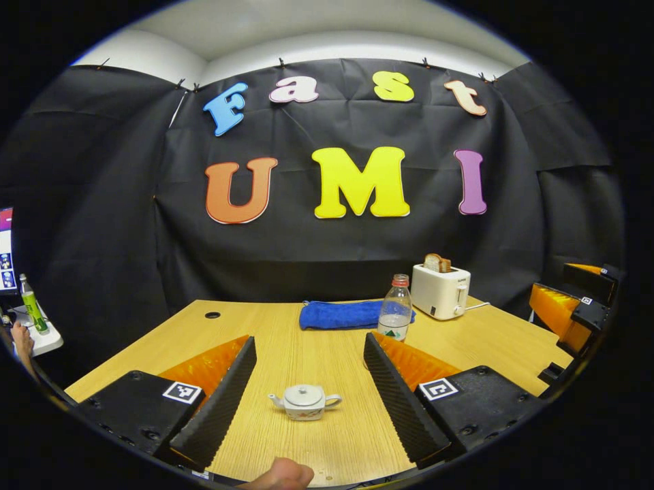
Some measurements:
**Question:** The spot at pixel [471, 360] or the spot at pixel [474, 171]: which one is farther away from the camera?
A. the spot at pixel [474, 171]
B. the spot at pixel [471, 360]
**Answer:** A

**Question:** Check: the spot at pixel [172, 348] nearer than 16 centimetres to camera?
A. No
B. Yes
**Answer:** A

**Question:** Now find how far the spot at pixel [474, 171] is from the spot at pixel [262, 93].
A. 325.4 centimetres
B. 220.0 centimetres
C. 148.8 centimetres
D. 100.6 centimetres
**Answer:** D

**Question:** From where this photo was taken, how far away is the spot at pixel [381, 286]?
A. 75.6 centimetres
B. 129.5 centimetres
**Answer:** A

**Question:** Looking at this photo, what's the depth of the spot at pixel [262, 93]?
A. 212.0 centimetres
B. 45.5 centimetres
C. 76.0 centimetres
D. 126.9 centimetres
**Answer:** C

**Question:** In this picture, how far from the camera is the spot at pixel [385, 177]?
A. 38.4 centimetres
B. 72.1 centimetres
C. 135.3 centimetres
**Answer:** B

